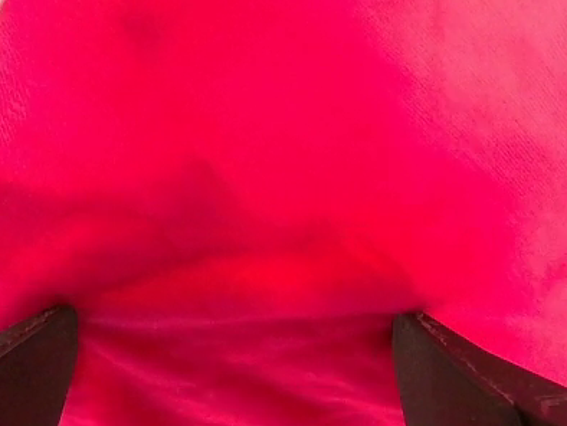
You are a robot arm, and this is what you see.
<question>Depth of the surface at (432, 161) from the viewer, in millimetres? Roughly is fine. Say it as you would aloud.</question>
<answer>one hundred twenty-six millimetres</answer>
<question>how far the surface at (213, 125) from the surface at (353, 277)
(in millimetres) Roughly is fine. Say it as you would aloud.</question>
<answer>fifty millimetres</answer>
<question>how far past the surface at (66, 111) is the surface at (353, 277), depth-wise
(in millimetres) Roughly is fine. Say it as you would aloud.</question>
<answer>twenty millimetres</answer>
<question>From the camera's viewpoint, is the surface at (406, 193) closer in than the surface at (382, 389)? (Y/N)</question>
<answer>Y</answer>
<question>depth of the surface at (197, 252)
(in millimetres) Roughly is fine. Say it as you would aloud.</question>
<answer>one hundred thirty-five millimetres</answer>
